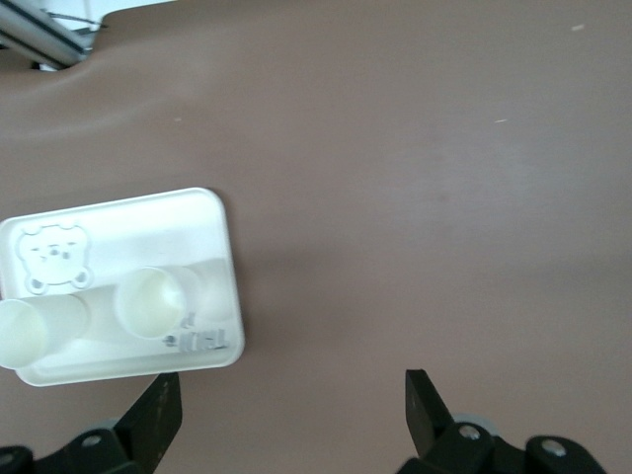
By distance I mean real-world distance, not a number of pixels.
how far the point at 92,202 from the point at 478,178
Round it. Answer: 47 cm
Tell me if the point at 166,248 is nearer to the camera than 70 cm. Answer: Yep
Find the depth of the point at 478,178. Round it. Answer: 43 cm
How far back from the lens is the point at 212,65? Round it. Answer: 46 cm
Please tell me whether the point at 156,387 or the point at 609,210 is farther from the camera. Answer: The point at 609,210
Tell me the distance from the viewpoint to the point at 376,430. Round it. Answer: 46 cm
